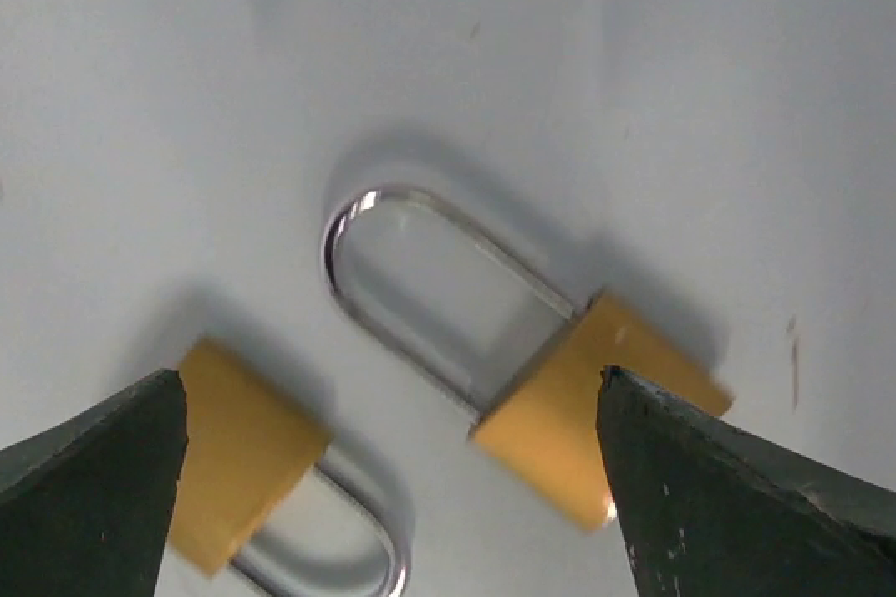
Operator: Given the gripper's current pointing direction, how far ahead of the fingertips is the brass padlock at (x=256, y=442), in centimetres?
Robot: 2 centimetres or so.
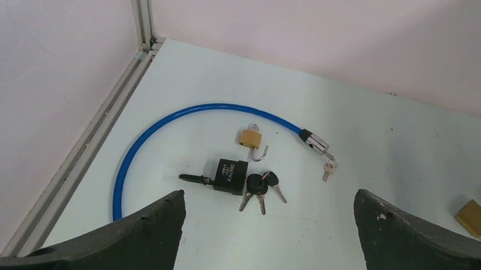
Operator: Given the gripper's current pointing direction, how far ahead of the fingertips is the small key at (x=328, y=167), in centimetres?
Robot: 26 centimetres or so.
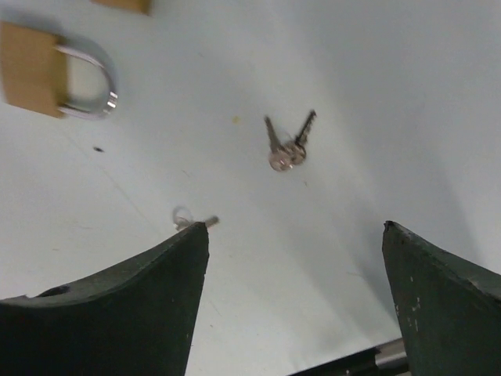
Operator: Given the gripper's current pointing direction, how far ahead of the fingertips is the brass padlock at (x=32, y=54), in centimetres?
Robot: 17 centimetres or so.
